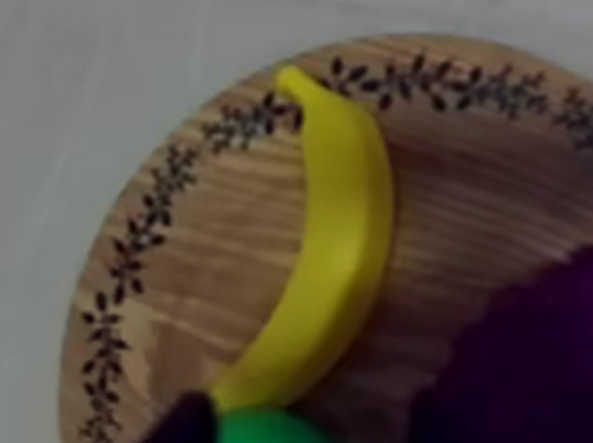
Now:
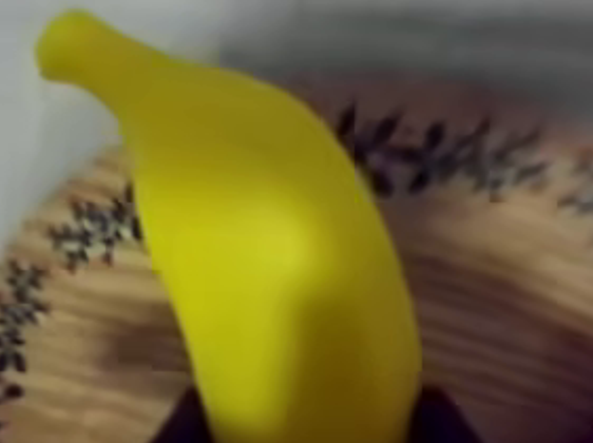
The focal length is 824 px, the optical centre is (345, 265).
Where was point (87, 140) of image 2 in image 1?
[238, 70]
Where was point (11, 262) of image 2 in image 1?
[171, 147]
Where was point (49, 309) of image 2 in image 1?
[195, 180]
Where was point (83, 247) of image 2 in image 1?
[227, 138]
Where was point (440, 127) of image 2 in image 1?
[478, 70]
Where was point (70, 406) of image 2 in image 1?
[200, 252]
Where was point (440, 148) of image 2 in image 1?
[478, 83]
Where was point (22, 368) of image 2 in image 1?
[167, 222]
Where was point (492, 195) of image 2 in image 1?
[511, 113]
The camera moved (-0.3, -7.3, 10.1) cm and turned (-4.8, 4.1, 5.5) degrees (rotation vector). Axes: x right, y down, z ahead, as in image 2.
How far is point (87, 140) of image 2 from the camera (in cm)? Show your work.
In image 1: (238, 70)
Lens distortion: too large to triangulate
Depth by eye ~ 25.1 cm
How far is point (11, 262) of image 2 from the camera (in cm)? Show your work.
In image 1: (171, 147)
Lens distortion: too large to triangulate
Depth by eye ~ 24.8 cm
